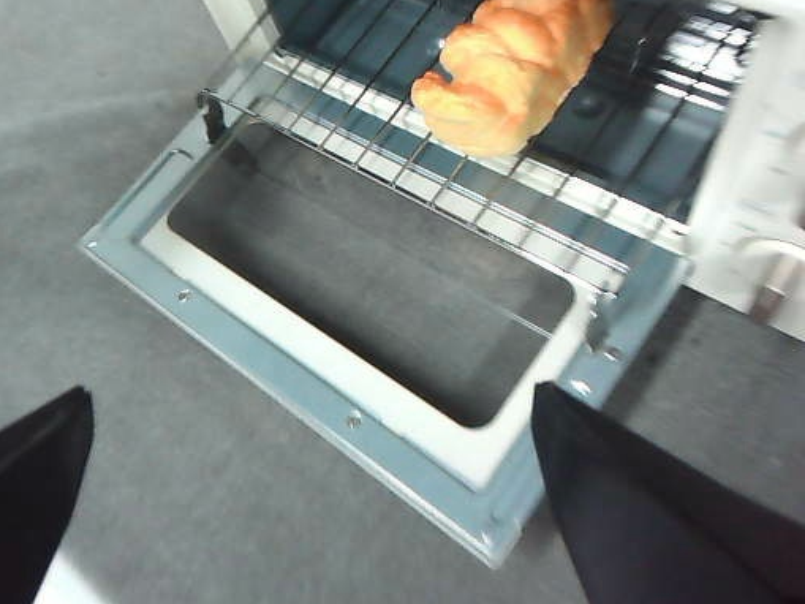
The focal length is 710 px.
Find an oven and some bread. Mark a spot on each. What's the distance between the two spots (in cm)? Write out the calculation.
Oven: pixel (396, 282), depth ≈ 40.6 cm
Bread: pixel (514, 60), depth ≈ 30.1 cm
Difference across the image ≈ 10.7 cm
Depth difference = 40.6 - 30.1 = 10.5 cm
Straight-line distance = √(difference across the image² + depth difference²) = √(10.7² + 10.5²) = 15.0 cm
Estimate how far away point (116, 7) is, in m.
0.589
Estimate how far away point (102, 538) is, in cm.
38.0
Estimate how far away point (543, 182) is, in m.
0.360
